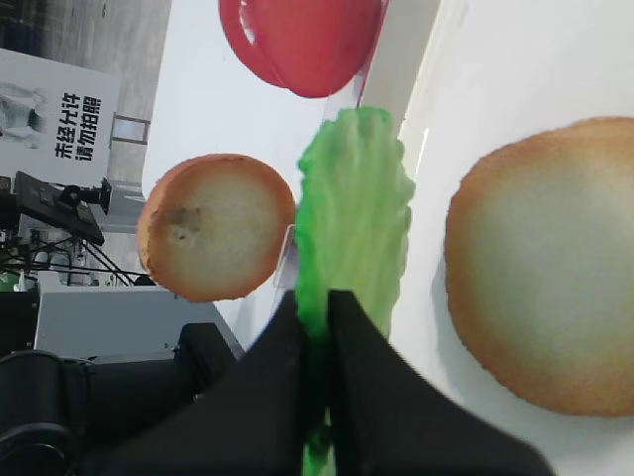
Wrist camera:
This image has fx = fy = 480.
What's the depth of pixel (14, 83) in this frame? (Unit: cm) Answer in a sentence. Answer: Looking through the camera, pixel (14, 83) is about 265.0 centimetres away.
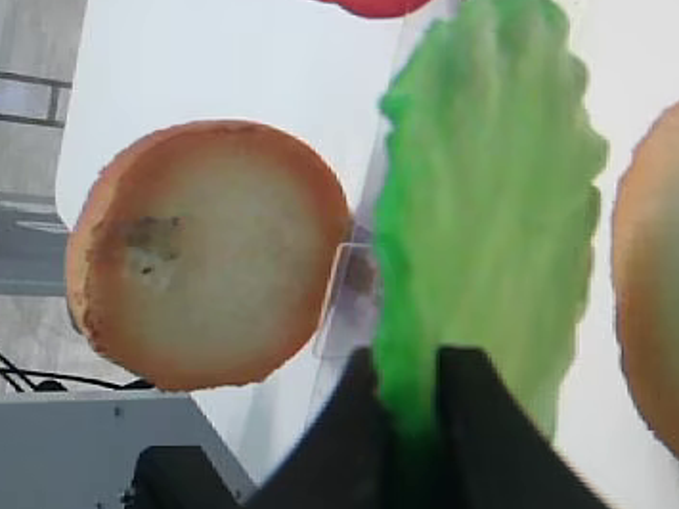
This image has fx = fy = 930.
What's the depth of pixel (394, 456) in this frame? (Unit: cm) Answer in a sentence. Answer: Looking through the camera, pixel (394, 456) is about 10.1 centimetres away.
